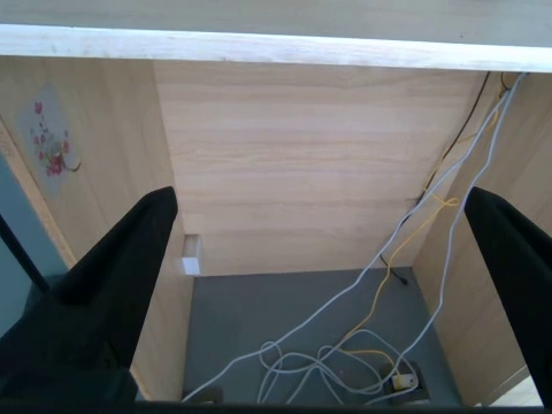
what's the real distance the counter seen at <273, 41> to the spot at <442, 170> ~32.9 inches
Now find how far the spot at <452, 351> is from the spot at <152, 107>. ~38.0 inches
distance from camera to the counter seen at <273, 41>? ~9.4 inches
